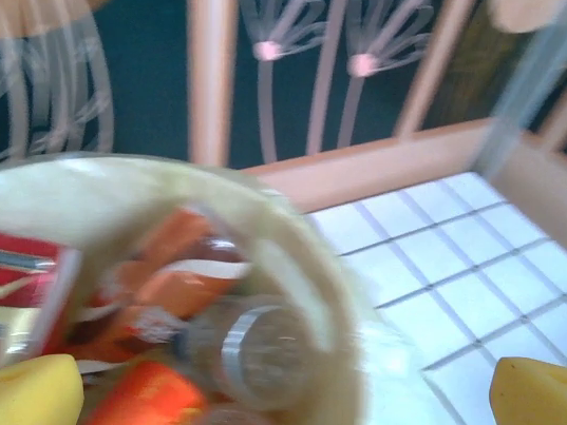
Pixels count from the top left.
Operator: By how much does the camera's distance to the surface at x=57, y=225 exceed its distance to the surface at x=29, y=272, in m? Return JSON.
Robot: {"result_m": 0.070}
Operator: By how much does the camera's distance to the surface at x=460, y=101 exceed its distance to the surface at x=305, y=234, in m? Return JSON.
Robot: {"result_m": 0.477}
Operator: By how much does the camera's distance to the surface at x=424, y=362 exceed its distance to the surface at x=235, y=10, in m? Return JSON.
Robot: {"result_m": 0.106}
